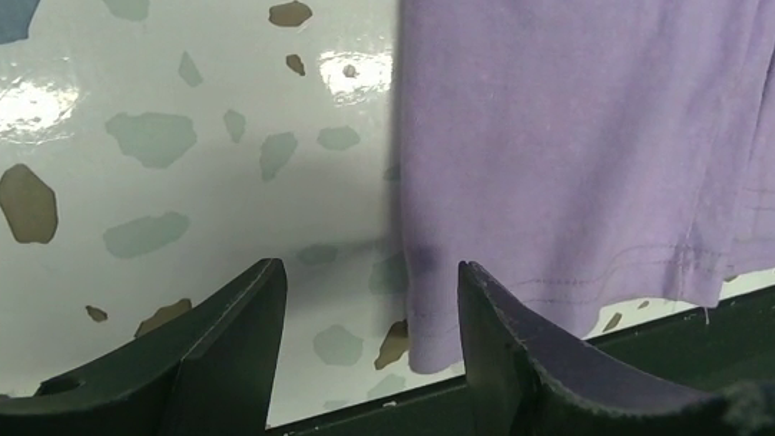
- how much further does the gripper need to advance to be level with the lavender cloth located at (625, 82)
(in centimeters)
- around 6 cm
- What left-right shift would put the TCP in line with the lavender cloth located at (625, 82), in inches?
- 3 in right
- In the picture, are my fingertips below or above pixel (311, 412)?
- above
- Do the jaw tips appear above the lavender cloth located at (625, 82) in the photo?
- no
